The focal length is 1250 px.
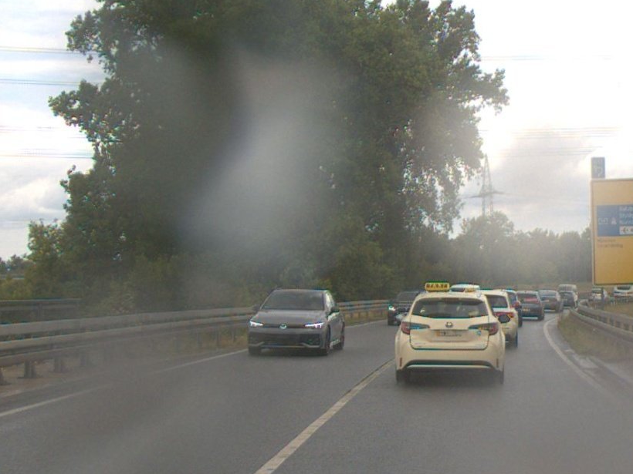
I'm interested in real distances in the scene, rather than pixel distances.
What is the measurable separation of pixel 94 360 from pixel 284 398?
836 centimetres

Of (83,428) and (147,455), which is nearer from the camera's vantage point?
(147,455)

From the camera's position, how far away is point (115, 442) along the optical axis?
1250 cm

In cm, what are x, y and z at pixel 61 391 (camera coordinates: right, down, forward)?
(-364, 213, 1846)

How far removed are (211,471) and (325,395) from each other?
7473 millimetres

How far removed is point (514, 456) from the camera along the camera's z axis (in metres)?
11.5

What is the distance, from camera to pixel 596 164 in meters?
53.6

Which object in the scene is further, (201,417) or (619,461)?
(201,417)

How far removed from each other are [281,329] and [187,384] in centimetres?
844

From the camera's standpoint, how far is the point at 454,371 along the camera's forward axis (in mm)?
19937

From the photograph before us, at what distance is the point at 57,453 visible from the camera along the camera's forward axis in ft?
39.1

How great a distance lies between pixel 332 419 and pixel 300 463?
3820 mm

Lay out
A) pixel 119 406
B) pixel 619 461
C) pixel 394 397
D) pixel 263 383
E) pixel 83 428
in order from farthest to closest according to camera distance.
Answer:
pixel 263 383 → pixel 394 397 → pixel 119 406 → pixel 83 428 → pixel 619 461

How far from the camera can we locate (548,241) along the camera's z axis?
5392cm

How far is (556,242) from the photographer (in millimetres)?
54068

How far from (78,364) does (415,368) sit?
24.2 ft

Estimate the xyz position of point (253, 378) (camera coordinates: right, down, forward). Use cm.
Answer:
(-104, 227, 2116)

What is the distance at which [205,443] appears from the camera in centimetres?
1247

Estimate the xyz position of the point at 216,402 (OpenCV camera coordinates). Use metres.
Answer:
(-1.32, 2.11, 16.82)

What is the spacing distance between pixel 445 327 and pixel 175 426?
20.0ft

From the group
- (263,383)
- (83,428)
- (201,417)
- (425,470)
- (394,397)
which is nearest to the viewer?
(425,470)

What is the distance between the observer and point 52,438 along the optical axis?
13193mm

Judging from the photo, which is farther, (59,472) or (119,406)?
(119,406)
